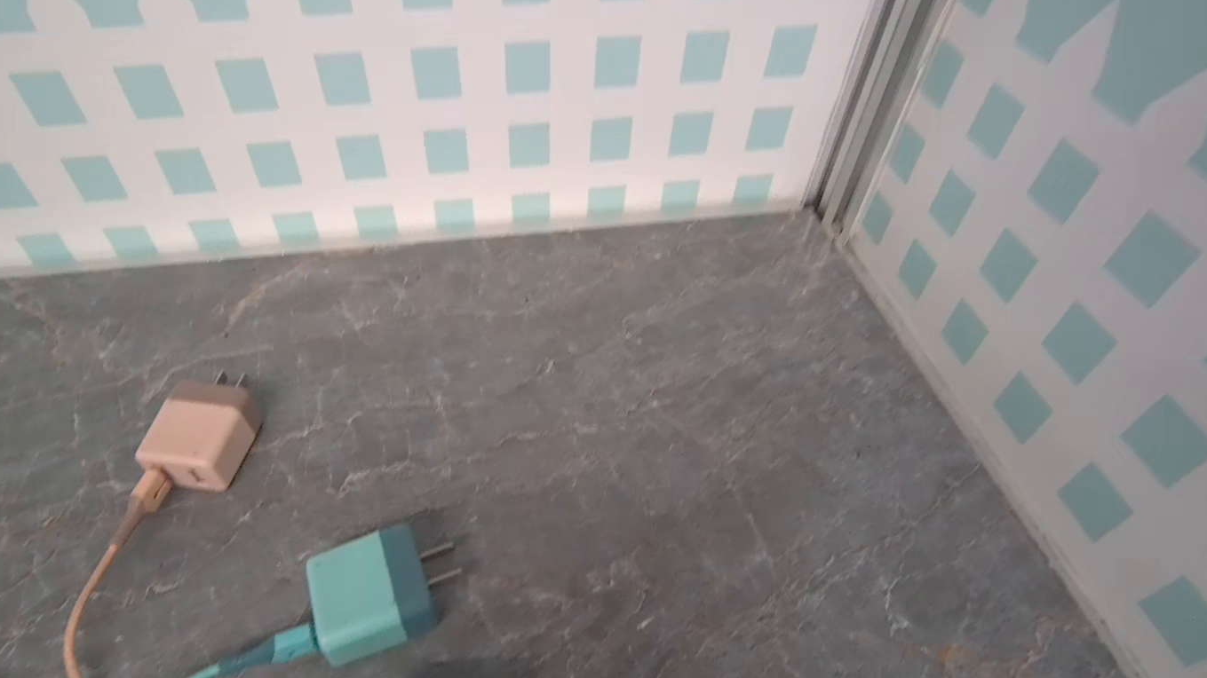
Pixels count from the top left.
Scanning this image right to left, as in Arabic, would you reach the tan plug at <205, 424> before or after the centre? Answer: After.
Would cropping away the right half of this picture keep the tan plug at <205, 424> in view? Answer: Yes.
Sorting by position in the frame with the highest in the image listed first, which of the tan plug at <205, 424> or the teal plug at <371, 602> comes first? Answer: The tan plug.
